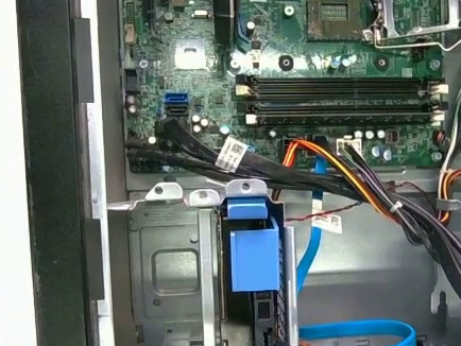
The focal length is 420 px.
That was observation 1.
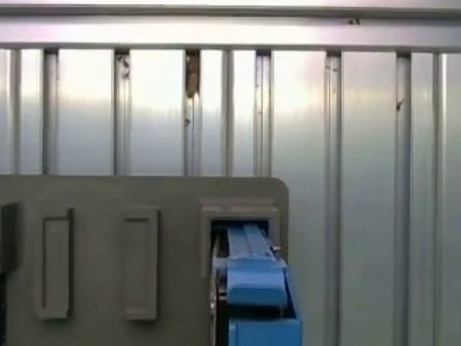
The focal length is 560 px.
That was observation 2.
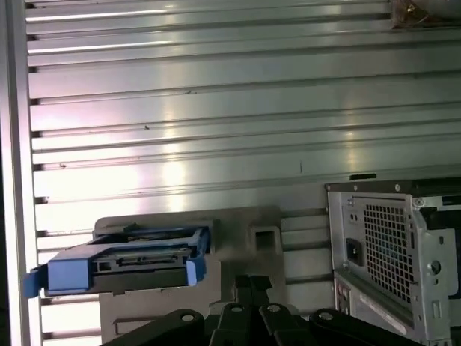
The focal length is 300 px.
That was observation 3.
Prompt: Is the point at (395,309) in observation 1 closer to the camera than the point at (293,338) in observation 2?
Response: Nope

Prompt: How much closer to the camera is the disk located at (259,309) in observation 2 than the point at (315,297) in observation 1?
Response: 6.7 inches

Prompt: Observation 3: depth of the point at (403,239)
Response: 8.9 inches

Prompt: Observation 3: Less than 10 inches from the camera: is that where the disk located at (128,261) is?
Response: Yep

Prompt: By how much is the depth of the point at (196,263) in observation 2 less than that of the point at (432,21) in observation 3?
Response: 2.3 inches

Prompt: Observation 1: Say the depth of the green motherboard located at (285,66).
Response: 12.7 inches

